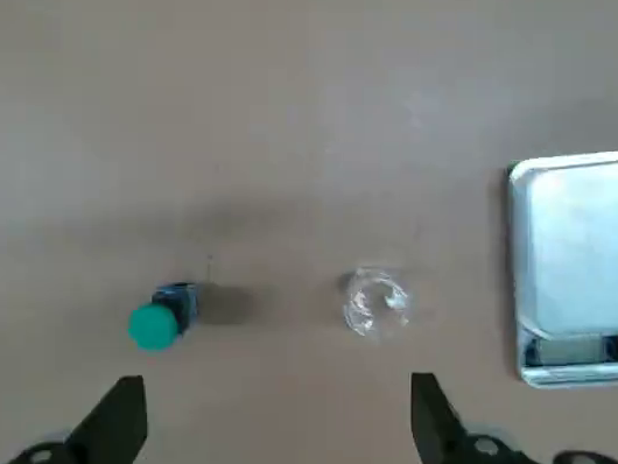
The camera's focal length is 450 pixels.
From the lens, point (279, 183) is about 404 mm away.
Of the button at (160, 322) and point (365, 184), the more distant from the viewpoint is point (365, 184).
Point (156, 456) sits 445 mm from the camera.
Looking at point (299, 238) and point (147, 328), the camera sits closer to point (147, 328).
